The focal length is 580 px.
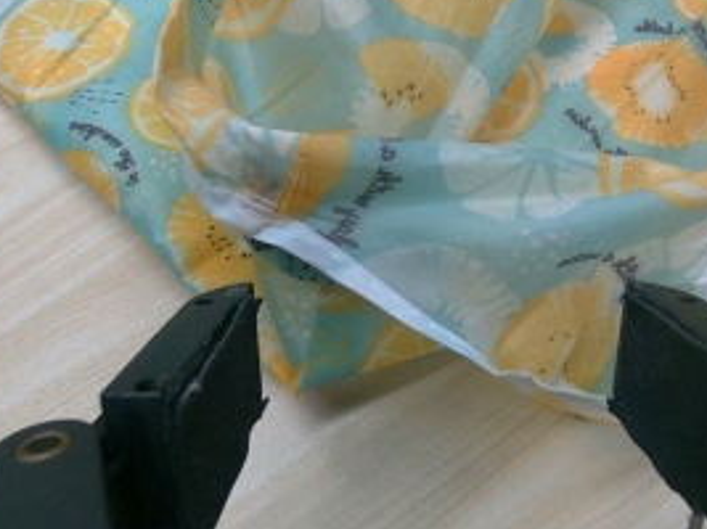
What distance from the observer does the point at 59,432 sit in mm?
70

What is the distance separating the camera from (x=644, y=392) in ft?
0.259

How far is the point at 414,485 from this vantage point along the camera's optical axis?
0.147 meters

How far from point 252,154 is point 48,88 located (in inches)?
4.69

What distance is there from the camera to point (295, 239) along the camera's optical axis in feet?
0.398

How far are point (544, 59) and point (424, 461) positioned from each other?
14.3cm

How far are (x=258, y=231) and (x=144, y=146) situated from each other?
83 millimetres

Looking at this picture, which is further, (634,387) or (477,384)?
(477,384)

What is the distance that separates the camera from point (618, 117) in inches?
7.30

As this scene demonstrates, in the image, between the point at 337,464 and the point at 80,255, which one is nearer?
the point at 337,464

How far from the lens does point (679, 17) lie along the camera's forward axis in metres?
0.201

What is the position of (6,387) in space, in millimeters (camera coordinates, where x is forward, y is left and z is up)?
(169, 98, -35)

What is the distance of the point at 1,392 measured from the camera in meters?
0.169

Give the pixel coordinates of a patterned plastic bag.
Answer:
(470, 160)

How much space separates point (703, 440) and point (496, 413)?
0.289 ft

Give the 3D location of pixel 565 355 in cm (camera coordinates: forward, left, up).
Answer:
(14.6, -5.6, -2.4)

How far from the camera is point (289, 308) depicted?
139 mm

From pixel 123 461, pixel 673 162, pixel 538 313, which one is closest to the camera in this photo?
pixel 123 461
